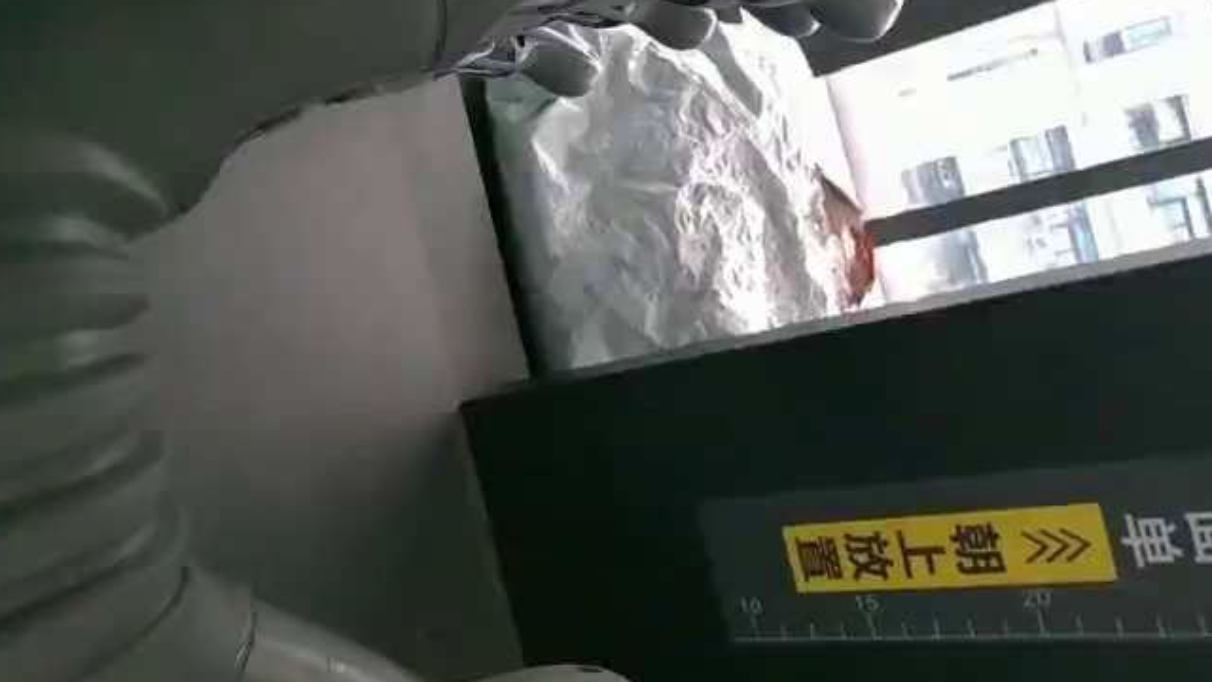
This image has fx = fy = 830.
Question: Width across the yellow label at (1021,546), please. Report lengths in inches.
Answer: Something like 0.9 inches.

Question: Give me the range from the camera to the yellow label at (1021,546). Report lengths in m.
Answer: Roughly 0.238 meters.

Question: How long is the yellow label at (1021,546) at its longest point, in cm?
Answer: Probably 9.7 centimeters.

